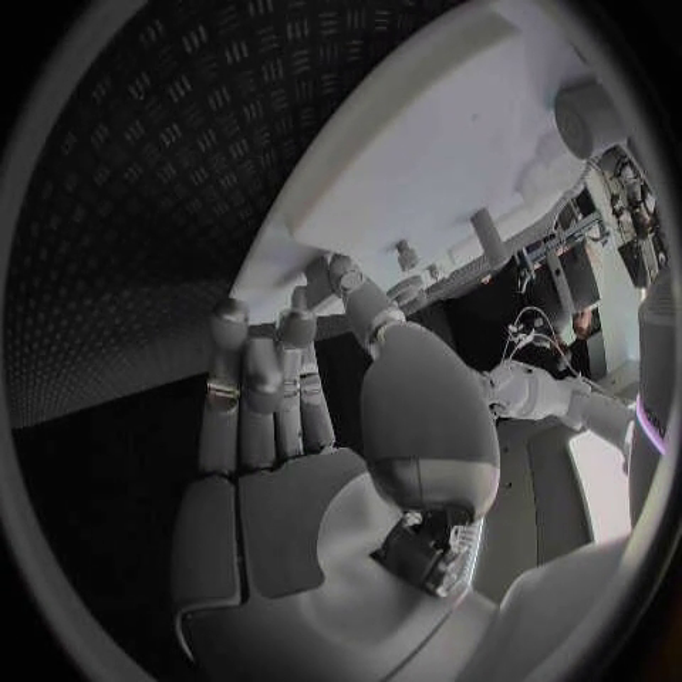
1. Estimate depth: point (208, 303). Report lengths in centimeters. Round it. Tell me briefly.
About 12cm from the camera.
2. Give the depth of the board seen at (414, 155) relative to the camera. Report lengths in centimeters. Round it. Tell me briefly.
I'd estimate 5cm.
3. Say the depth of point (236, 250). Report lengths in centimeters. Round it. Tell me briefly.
The depth is 9cm.
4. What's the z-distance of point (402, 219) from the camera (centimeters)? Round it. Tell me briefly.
About 9cm from the camera.
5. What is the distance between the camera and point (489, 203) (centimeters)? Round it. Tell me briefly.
Roughly 10cm from the viewpoint.
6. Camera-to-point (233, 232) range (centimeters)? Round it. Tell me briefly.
8cm.
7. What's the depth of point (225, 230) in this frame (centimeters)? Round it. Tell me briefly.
Roughly 8cm.
